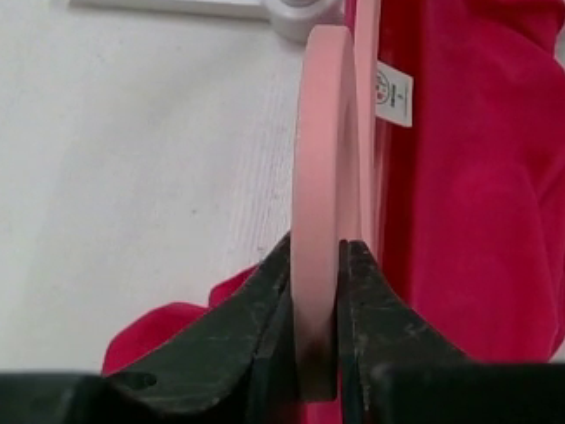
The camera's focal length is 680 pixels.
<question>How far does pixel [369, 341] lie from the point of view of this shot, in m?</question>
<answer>0.087 m</answer>
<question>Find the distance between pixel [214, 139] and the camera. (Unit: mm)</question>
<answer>455 mm</answer>
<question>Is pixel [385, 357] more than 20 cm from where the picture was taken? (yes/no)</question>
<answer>no</answer>
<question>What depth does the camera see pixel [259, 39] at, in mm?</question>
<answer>474 mm</answer>
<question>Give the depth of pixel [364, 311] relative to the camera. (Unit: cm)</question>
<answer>9.9 cm</answer>
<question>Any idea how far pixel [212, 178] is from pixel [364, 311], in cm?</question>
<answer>35.4 cm</answer>
